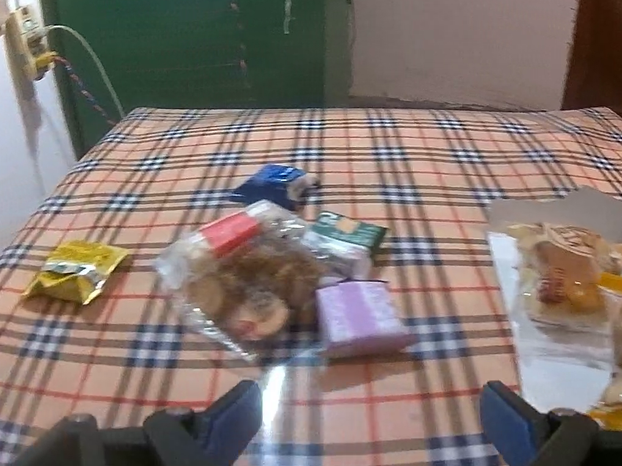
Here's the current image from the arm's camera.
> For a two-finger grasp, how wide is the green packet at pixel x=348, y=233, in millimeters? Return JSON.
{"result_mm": 56}
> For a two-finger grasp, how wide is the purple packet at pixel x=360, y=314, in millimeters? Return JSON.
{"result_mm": 51}
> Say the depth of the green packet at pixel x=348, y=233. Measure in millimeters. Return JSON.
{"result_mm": 361}
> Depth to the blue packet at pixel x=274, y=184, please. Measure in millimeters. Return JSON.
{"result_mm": 412}
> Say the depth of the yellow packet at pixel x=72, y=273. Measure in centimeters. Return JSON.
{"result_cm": 30.8}
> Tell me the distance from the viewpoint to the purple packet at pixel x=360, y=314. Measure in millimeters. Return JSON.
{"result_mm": 294}
